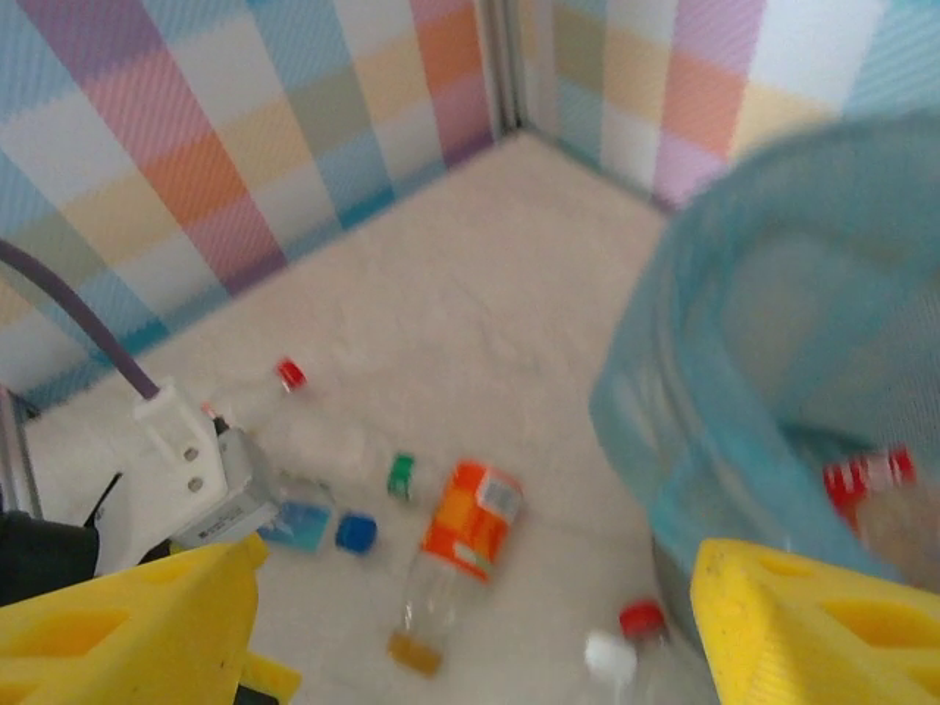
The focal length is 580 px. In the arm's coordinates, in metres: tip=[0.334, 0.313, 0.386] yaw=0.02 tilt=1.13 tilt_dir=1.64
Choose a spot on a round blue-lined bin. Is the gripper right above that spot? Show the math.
Round blue-lined bin: pixel (691, 382)
Spot straight below the gripper: below the picture
Error right in the picture ≈ 0.070 m
Error up in the picture ≈ 0.090 m
Picture right, in the arm's axes = (cos(yaw), sin(yaw)) = (cos(0.02), sin(0.02)) = (1.000, 0.020)
Picture up, in the arm's axes = (-sin(yaw), cos(yaw)) = (-0.020, 1.000)
Move = error right × picture right + error up × picture up = 0.070 × (1.000, 0.020) + 0.090 × (-0.020, 1.000) = (0.068, 0.091) m
New position = tip + move = (0.334, 0.313) + (0.068, 0.091) = (0.402, 0.404) m
Length of the move = √(0.068² + 0.091²) = 0.114 m
Lined up (within 0.02 m)? 0.114 ≥ 0.02, so no
